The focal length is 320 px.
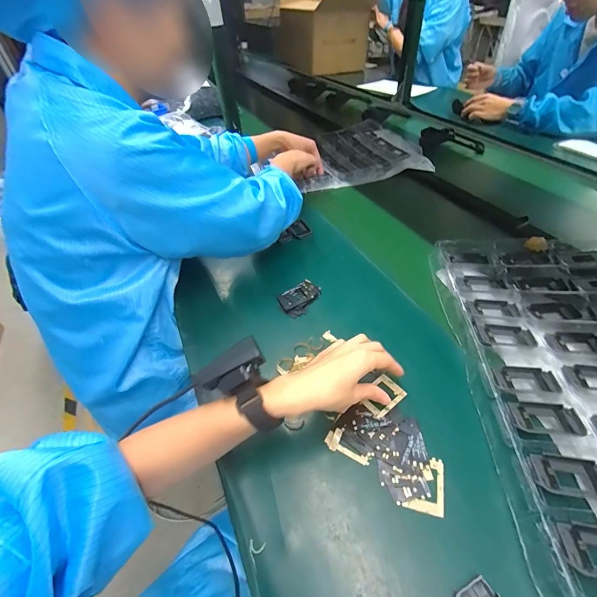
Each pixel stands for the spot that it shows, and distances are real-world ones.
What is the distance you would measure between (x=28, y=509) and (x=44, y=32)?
1.670 feet

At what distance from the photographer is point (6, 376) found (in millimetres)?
1395

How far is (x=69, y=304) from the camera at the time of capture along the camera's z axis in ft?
1.521

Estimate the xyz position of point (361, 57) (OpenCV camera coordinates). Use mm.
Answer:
(336, -1277, 1713)

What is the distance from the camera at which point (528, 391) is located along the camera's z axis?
0.388 metres

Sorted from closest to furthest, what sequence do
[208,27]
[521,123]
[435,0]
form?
1. [208,27]
2. [521,123]
3. [435,0]

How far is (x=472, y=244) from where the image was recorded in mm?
601

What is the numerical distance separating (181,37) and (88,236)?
0.315 m

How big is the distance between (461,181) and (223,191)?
32.46 inches

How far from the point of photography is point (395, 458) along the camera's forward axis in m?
0.358

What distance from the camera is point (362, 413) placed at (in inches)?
15.69

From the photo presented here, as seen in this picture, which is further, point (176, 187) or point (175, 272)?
point (175, 272)

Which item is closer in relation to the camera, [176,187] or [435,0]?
[176,187]

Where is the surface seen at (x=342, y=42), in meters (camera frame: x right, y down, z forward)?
(0.228, -1.311, 1.656)

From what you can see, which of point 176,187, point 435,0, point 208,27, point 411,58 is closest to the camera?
point 176,187

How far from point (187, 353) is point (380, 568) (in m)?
0.357

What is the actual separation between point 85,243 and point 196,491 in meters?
0.889

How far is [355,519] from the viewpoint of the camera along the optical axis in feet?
1.072

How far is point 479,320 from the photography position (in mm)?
473

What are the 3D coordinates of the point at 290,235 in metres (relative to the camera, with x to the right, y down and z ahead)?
(-0.017, -0.130, 0.669)

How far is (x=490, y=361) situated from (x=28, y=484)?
1.586ft

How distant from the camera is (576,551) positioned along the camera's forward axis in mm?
276

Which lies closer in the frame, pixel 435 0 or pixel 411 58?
pixel 411 58
